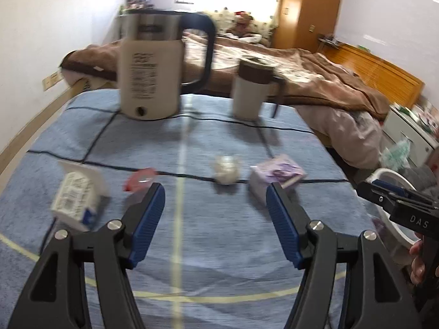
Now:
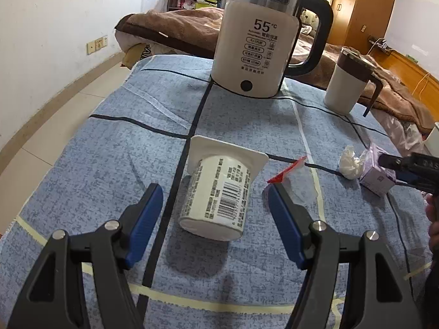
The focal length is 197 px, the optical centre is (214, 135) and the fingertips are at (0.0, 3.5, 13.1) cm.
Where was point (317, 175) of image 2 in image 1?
[184, 183]
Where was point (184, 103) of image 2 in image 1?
[88, 134]
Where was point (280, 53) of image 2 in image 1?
[165, 77]
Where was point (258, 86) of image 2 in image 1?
[151, 110]
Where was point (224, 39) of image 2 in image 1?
[120, 74]
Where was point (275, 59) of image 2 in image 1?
[161, 83]
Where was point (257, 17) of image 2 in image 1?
[135, 52]
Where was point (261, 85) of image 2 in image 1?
[154, 108]
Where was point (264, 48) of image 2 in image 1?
[146, 76]
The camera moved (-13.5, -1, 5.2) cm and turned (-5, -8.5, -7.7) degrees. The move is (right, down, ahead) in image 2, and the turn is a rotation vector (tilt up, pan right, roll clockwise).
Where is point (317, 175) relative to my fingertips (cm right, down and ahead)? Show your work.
In image 1: (184, 183)
Lens distortion: too large to triangulate
Depth by eye: about 21.4 cm
Right of the camera: about 12.6 cm
Down from the camera: about 4.9 cm
From the fingertips = (right, down, depth) - fingertips = (12.6, 4.9, 21.4) - (0.0, 3.5, 13.1) = (12.6, 1.4, 8.3) cm
Between the fingers? no
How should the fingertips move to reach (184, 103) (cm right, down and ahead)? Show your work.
In image 1: (88, 134)
Lens distortion: too large to triangulate
Depth by eye: about 27.9 cm
Right of the camera = (x - centre x) * depth / focal length = (184 - 214) * 27.9 / 197 = -4.2 cm
Down from the camera = (y - centre y) * depth / focal length = (103 - 135) * 27.9 / 197 = -4.5 cm
From the fingertips = (right, down, depth) - fingertips = (-4.2, -4.5, 27.9) - (0.0, 3.5, 13.1) = (-4.2, -8.0, 14.8) cm
Between the fingers? no
